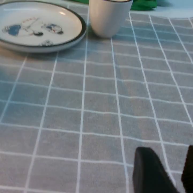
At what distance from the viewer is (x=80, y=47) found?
439 millimetres

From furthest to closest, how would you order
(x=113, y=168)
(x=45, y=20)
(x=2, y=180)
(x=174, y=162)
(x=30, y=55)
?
(x=45, y=20), (x=30, y=55), (x=174, y=162), (x=113, y=168), (x=2, y=180)

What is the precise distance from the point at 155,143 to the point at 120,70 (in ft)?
0.495

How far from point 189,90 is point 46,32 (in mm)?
270

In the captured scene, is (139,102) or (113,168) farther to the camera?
(139,102)

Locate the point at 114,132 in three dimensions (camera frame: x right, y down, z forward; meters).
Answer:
(0.022, 0.044, 0.298)

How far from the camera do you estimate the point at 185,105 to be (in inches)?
14.14

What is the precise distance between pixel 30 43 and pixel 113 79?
6.18 inches

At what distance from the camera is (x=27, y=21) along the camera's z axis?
47.1 centimetres

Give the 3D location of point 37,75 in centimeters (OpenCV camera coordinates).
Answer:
(-8.8, -3.1, 36.0)

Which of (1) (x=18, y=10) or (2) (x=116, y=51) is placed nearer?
(2) (x=116, y=51)

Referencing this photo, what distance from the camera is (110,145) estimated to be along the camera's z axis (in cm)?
28.2

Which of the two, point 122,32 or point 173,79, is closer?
point 173,79

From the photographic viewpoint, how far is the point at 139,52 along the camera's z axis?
1.497 feet

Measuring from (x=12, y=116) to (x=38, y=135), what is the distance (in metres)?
0.045

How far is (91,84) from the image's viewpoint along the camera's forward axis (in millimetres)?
364

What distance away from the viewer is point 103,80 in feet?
1.233

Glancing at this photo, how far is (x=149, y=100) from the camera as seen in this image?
0.357 metres

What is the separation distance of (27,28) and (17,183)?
0.314 m

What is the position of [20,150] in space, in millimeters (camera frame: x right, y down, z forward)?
(-81, 58, 257)

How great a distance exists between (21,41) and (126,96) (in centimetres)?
20.7

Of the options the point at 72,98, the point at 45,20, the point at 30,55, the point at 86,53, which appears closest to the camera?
the point at 72,98

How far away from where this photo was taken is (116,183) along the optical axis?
24.6cm
